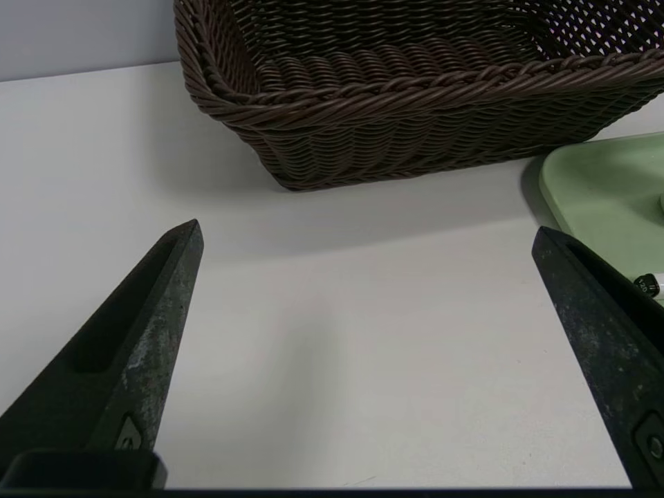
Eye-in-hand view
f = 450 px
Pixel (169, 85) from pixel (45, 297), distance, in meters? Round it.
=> A string stretched from pixel (169, 85) to pixel (45, 297) would measure 0.19 meters.
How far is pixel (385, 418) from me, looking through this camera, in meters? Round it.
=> Measured from the camera, pixel (385, 418) is 0.22 meters away.
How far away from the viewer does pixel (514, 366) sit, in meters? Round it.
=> The camera is separated from pixel (514, 366) by 0.23 meters.
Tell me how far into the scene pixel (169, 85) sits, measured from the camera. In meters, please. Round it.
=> In this image, the depth of pixel (169, 85) is roughly 0.36 meters.
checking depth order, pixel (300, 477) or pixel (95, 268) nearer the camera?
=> Between pixel (95, 268) and pixel (300, 477), the nearer to the camera turns out to be pixel (300, 477).
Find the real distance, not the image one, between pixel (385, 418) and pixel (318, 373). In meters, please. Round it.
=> The segment joining pixel (385, 418) and pixel (318, 373) has a length of 0.04 meters.
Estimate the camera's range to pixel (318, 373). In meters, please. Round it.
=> In camera coordinates, pixel (318, 373) has a depth of 0.23 meters.
